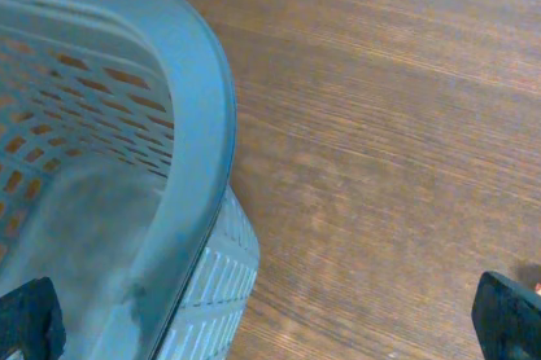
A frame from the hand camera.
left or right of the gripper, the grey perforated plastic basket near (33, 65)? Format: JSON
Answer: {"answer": "left"}
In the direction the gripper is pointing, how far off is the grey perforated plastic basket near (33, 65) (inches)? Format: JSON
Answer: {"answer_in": 6.6}
